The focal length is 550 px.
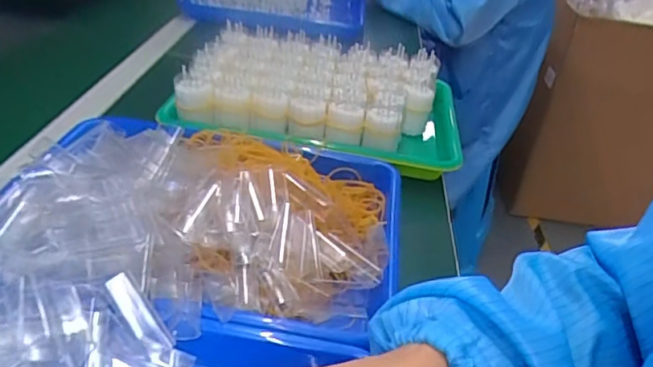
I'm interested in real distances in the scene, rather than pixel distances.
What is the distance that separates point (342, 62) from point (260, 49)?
0.347 feet

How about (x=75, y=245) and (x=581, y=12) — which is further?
(x=581, y=12)

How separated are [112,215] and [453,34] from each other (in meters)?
0.916

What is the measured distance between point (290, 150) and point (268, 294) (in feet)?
0.685

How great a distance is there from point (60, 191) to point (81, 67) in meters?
1.203

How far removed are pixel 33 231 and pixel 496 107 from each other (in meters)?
1.209

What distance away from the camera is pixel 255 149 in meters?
0.519

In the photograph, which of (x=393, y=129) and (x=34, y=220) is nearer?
(x=34, y=220)

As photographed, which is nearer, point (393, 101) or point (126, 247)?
point (126, 247)

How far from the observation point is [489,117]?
1.394 meters

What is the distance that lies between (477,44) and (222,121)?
0.791 m

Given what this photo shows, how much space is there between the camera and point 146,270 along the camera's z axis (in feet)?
1.144

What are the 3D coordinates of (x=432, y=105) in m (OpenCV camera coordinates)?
(0.130, -0.096, 0.679)

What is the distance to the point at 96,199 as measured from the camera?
0.373 metres

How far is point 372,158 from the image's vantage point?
22.81 inches

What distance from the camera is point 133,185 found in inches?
15.45

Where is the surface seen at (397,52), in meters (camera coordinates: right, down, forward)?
(0.096, -0.177, 0.746)

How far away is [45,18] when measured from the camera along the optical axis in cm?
134.1

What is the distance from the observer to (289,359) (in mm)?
357

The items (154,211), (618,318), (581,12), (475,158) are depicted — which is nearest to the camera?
(618,318)

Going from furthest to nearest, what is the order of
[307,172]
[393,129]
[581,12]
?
1. [581,12]
2. [393,129]
3. [307,172]

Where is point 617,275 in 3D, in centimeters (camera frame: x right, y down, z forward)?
(15.9, 5.0, 30.2)

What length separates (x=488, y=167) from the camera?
1.438 m
